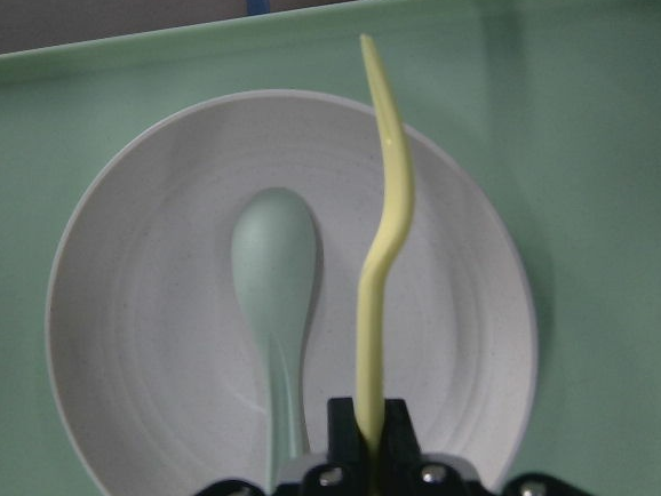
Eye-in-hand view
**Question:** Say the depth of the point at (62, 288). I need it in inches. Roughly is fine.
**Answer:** about 9 in

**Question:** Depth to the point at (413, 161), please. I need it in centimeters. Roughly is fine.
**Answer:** about 20 cm

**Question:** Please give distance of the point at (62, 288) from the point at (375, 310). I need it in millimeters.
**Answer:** about 142 mm

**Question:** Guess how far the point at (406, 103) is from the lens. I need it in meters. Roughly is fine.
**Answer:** about 0.22 m

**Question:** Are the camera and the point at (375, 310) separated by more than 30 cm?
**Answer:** no

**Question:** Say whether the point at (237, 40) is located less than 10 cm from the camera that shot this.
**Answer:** no

